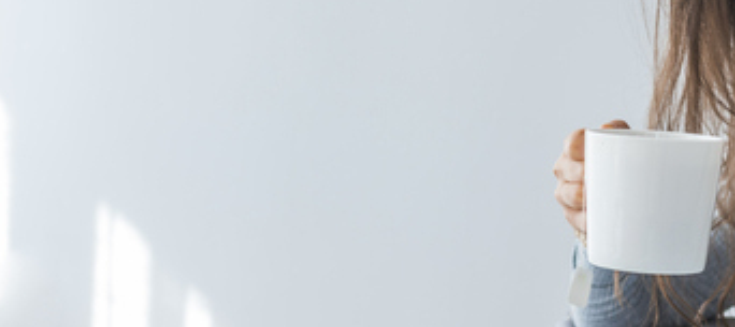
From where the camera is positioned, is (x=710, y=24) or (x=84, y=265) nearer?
(x=710, y=24)

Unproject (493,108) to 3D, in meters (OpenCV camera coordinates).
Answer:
(0.19, -0.08, 1.59)

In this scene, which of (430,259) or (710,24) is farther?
(430,259)

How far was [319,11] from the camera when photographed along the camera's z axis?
1.67m

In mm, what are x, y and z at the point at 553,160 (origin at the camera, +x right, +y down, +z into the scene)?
(276, -5, 1566)

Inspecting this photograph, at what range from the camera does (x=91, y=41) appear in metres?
1.82

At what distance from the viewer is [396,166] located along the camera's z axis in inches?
65.4

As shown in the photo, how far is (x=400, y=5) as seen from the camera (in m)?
1.62

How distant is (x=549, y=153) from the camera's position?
5.14 feet

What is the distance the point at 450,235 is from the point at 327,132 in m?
0.25

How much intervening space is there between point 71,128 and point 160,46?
215mm

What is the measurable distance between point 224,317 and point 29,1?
0.61 meters

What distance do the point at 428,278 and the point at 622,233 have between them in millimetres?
927

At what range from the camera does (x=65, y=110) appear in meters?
1.85

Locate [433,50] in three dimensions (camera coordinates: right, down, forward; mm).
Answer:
(100, -170, 1613)

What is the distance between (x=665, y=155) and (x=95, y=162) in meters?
1.30

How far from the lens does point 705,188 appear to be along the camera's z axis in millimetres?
741

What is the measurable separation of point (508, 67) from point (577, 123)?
132 millimetres

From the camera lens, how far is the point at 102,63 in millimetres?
1816

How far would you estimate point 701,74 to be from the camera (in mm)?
1006
